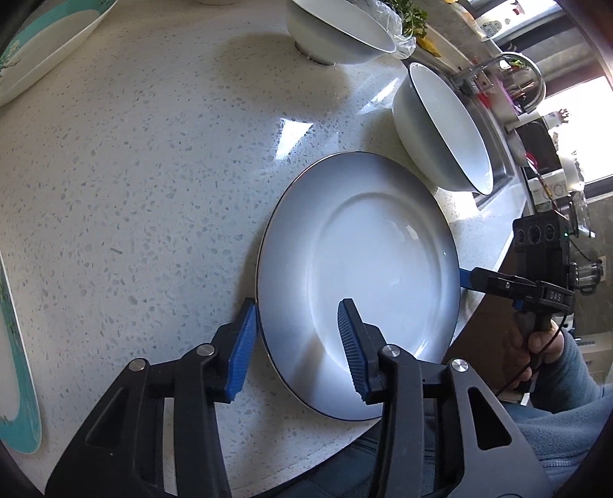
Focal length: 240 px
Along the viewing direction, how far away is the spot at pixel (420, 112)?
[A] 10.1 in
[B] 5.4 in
B
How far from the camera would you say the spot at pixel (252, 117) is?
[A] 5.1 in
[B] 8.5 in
A
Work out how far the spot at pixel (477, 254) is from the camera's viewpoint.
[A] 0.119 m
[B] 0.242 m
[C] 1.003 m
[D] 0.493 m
B
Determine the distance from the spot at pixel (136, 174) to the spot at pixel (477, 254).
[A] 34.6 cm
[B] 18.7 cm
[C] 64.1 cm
A
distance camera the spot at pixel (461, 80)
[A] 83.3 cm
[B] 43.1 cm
B
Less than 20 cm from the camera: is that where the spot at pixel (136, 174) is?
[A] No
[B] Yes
B
